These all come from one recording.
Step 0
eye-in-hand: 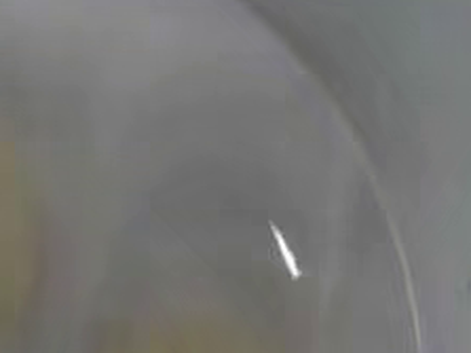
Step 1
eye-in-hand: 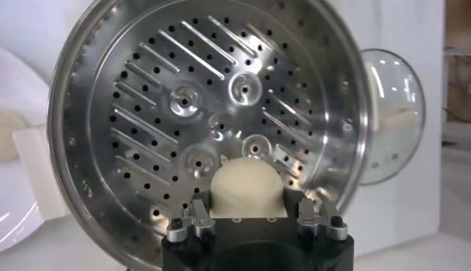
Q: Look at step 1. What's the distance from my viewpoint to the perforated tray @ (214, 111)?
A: The depth is 280 millimeters.
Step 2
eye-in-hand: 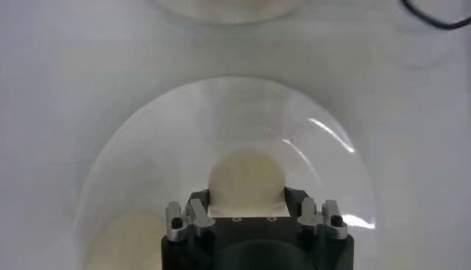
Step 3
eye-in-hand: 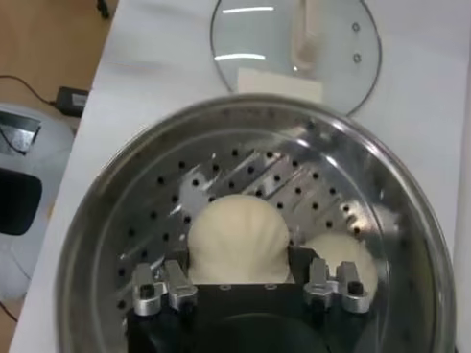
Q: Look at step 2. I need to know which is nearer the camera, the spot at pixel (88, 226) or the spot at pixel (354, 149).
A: The spot at pixel (88, 226) is nearer.
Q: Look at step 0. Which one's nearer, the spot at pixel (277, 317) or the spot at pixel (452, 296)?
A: Pretty sure it's the spot at pixel (277, 317).
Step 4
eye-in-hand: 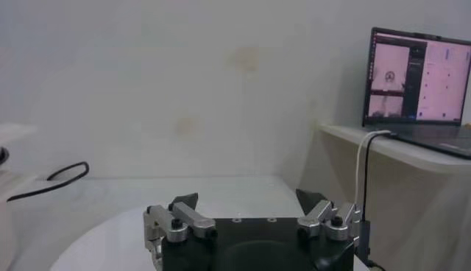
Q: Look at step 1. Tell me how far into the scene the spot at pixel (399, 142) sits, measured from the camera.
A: Roughly 538 millimeters.
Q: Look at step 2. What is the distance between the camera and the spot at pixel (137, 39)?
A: I'd estimate 264 millimeters.
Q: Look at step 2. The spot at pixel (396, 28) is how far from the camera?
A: Estimated at 318 millimeters.
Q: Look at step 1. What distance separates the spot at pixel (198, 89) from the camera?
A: It's about 273 millimeters away.
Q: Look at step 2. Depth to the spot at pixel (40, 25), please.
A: Approximately 248 millimeters.
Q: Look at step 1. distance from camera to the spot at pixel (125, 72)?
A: The camera is 253 millimeters from the spot at pixel (125, 72).
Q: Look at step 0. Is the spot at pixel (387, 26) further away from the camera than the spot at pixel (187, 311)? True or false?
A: true
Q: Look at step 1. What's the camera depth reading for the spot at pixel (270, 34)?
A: About 289 millimeters from the camera.
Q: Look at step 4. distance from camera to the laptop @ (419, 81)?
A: I'd estimate 693 millimeters.
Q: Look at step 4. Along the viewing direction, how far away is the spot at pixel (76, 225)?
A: 427 millimeters, roughly.
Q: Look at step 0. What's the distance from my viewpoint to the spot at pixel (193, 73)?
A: It's about 229 millimeters away.
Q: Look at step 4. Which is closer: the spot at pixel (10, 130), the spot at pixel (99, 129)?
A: The spot at pixel (10, 130) sits closer.
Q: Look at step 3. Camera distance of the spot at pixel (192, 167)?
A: The spot at pixel (192, 167) sits about 306 millimeters away.
